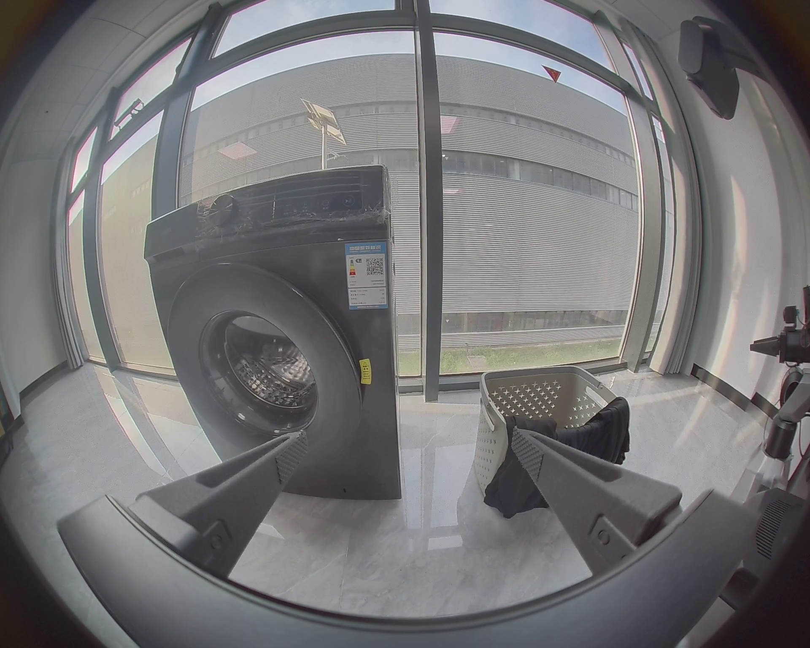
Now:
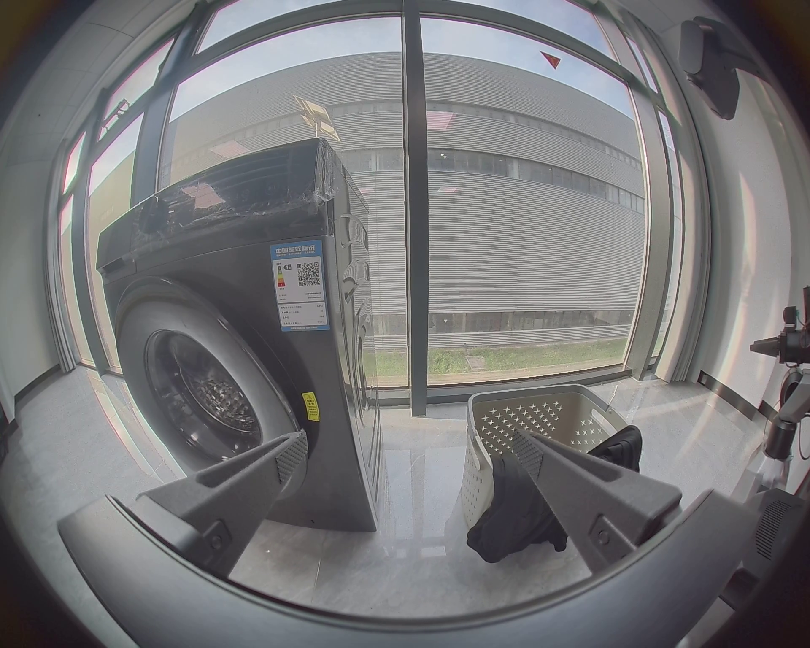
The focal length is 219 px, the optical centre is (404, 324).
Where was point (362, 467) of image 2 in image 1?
[397, 429]
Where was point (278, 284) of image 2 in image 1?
[350, 273]
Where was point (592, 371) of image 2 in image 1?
[589, 363]
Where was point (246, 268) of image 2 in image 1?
[322, 260]
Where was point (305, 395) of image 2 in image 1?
[362, 361]
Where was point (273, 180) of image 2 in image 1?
[348, 195]
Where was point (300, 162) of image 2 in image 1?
[370, 183]
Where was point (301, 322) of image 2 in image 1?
[365, 302]
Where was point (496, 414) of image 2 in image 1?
[504, 390]
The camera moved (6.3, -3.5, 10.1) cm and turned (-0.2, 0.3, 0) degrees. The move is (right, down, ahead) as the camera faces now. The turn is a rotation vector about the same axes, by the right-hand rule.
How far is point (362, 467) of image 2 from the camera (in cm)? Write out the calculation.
In image 1: (397, 429)
Lens distortion: too large to triangulate
Depth ≈ 37.1 cm
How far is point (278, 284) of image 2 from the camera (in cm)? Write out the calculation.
In image 1: (350, 273)
Lens distortion: too large to triangulate
Depth ≈ 24.2 cm
